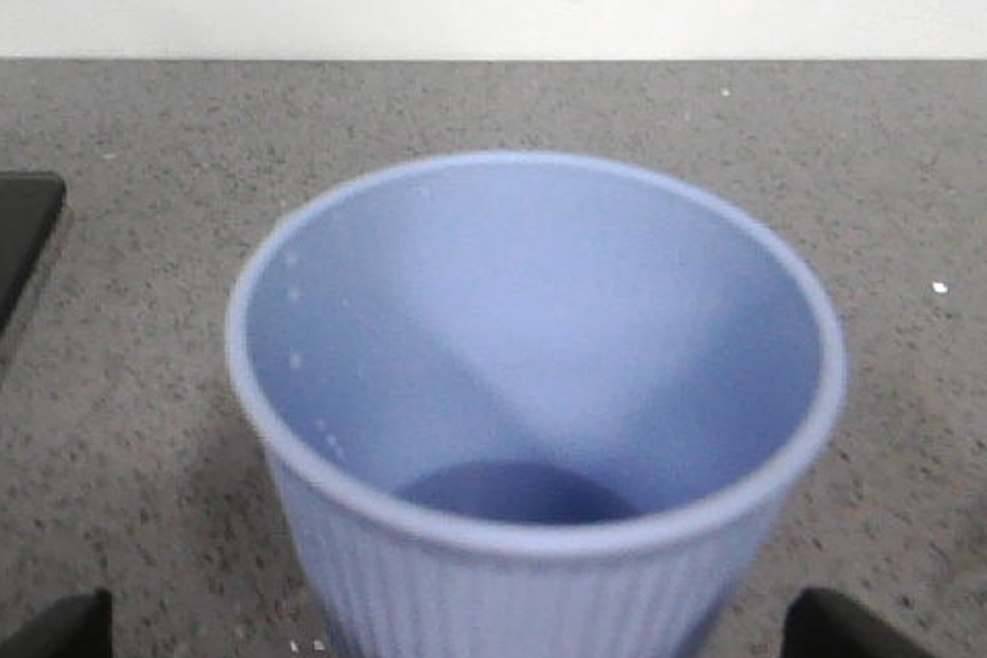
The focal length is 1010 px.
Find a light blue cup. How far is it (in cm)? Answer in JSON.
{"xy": [541, 381], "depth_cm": 18.6}
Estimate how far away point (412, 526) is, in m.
0.112
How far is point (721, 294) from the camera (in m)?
0.158
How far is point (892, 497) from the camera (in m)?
0.256
